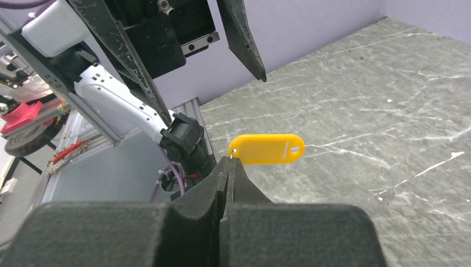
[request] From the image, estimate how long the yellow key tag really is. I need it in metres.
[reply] 0.048m
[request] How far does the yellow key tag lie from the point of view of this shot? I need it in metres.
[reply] 0.146m
